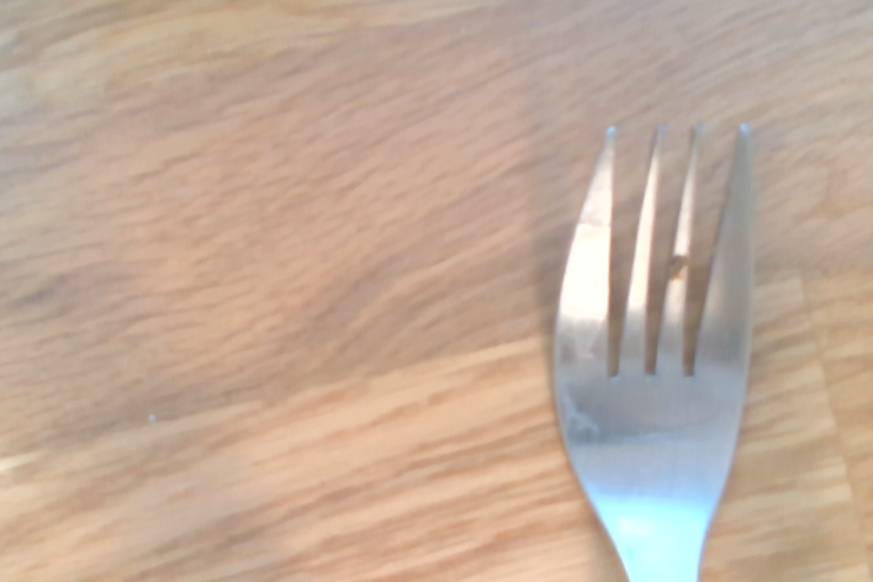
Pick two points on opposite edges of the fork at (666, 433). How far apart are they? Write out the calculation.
True span ≈ 2.6 cm
Endpoints: (561, 426), (735, 438)
Span in pixels = √((735 − 561)² + (438 − 426)²) = 174 px
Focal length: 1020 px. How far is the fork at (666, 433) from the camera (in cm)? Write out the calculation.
Distance = focal length × true span ÷ span in pixels = 1020 × 2.6 ÷ 174 = 15.2 cm
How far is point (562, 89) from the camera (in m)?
0.154
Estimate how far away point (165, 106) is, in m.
0.152
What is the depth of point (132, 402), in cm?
15.1
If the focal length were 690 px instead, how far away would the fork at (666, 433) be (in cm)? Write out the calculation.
Distance = focal length × true span ÷ span in pixels = 690 × 2.6 ÷ 174 = 10.3 cm
